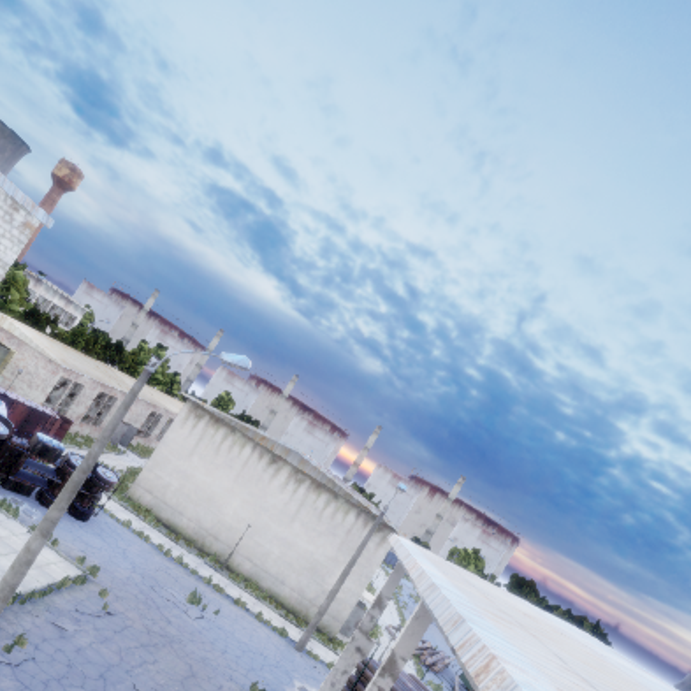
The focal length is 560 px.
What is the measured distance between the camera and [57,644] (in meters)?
15.3

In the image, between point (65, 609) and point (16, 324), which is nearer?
point (65, 609)

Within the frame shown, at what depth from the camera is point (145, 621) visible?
20.3 m

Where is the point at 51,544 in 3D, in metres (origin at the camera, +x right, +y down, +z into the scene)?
(-12.37, 8.41, 21.74)

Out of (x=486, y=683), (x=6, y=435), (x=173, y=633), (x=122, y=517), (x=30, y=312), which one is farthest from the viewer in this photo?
(x=30, y=312)

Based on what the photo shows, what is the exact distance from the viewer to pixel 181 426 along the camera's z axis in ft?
119

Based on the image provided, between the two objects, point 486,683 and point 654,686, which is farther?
point 654,686

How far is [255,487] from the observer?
35.3 m

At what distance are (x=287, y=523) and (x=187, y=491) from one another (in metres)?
6.95

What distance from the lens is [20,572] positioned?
14.1 meters

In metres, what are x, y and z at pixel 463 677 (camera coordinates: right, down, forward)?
(9.42, 26.93, 42.91)

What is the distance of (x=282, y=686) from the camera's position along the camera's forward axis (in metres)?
22.2

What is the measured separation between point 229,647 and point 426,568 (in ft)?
53.3

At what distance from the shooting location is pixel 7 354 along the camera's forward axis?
38.7 metres

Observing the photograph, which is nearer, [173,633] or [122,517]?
[173,633]

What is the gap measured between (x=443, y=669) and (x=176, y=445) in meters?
28.8

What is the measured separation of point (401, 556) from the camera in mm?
13662

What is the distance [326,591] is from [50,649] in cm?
2115

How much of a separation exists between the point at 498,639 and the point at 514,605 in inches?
319

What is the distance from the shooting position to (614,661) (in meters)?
11.7

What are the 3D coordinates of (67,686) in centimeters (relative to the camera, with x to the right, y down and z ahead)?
(-768, 945, 1379)

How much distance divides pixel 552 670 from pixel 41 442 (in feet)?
82.3

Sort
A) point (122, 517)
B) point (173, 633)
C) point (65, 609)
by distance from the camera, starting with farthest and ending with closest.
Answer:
point (122, 517)
point (173, 633)
point (65, 609)
